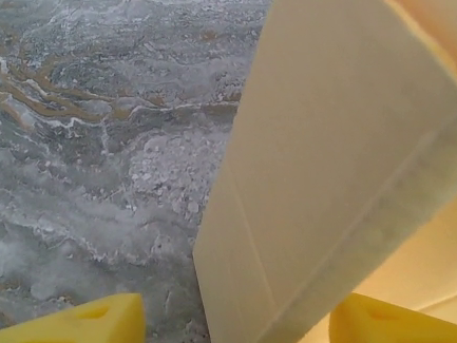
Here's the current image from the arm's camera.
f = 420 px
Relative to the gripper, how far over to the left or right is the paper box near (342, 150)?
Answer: 0.5 in to the right.
